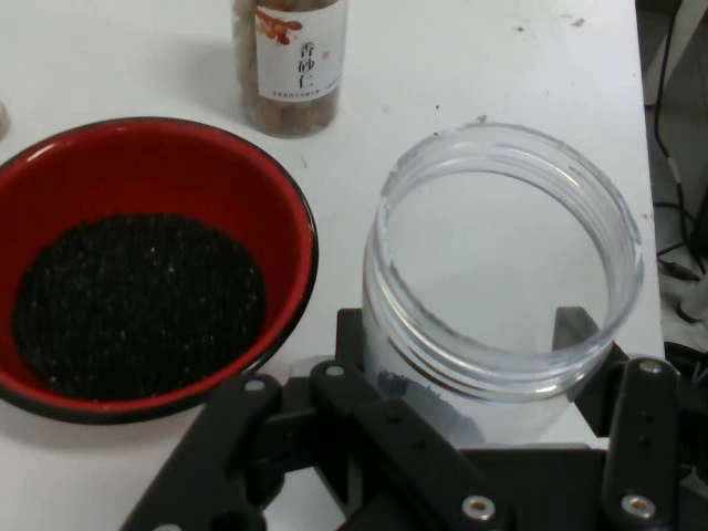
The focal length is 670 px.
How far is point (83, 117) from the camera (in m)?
0.407
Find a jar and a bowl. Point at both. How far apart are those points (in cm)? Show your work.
Jar: pixel (289, 41), depth ≈ 34.9 cm
Bowl: pixel (92, 172), depth ≈ 32.9 cm
Gap in the image plane ≈ 11.8 cm
Depth gap = 34.9 - 32.9 = 2.0 cm
Distance = √(gap in the image plane² + depth gap²) = √(11.8² + 2.0²) = 12.0 cm
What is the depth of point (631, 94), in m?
0.457
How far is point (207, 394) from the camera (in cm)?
25.1
